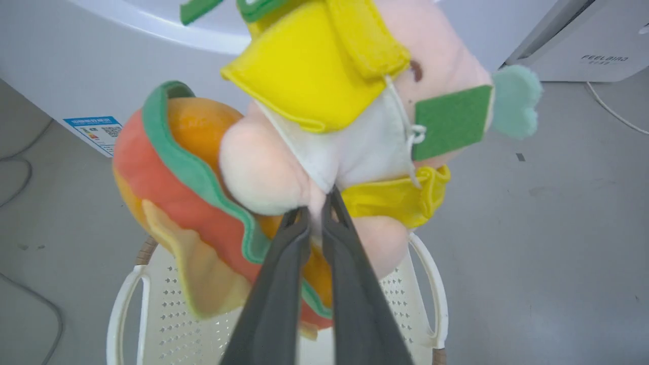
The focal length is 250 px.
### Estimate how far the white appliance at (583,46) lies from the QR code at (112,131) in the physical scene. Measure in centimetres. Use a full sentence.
The direct distance between the QR code at (112,131) and the white appliance at (583,46) works out to 92.9 cm.

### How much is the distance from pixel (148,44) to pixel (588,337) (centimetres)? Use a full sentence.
Taking depth into account, pixel (148,44) and pixel (588,337) are 75.8 cm apart.

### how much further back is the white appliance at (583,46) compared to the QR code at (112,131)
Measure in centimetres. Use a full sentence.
The front-to-back separation from the QR code at (112,131) back to the white appliance at (583,46) is 14.5 cm.

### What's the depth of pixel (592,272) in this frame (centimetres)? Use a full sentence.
The depth at pixel (592,272) is 43.0 cm.

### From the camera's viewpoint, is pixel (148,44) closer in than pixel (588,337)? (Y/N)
Y

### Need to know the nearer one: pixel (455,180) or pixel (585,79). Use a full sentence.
Out of pixel (455,180) and pixel (585,79), closest to the camera is pixel (455,180).

